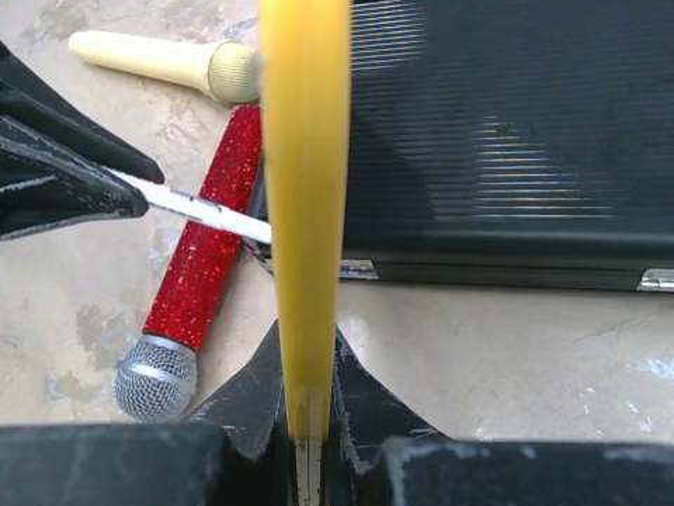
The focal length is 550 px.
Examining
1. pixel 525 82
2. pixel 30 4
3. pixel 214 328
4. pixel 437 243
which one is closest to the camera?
pixel 437 243

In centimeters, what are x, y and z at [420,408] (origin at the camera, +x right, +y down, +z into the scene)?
(4.7, 8.8, 31.2)

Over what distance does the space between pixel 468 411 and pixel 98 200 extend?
0.713ft

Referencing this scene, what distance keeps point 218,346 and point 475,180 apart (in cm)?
19.4

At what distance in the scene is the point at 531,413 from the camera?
0.295 meters

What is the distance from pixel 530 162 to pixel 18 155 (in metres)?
0.242

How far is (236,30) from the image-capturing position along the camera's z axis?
0.513 meters

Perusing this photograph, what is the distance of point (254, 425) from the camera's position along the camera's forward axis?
79 mm

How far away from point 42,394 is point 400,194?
290 mm

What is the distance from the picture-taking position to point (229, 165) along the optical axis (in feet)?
1.262

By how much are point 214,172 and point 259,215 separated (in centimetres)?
8.1

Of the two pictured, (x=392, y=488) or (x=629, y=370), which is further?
(x=629, y=370)

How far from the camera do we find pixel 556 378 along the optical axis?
30.0cm

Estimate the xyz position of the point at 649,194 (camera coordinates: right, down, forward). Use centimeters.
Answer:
(15.1, -2.8, 27.2)

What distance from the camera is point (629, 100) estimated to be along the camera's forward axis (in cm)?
29.9

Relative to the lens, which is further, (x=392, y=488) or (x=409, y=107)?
(x=409, y=107)

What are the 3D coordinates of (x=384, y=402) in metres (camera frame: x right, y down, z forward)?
(0.008, 0.024, 0.089)

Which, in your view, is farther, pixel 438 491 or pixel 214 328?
pixel 214 328

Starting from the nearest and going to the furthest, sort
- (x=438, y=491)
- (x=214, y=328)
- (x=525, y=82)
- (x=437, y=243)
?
1. (x=438, y=491)
2. (x=437, y=243)
3. (x=525, y=82)
4. (x=214, y=328)

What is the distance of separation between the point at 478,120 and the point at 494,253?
0.269 ft

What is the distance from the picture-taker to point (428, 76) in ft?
1.124

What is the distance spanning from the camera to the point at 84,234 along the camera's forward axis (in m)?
0.445

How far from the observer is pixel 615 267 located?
277mm
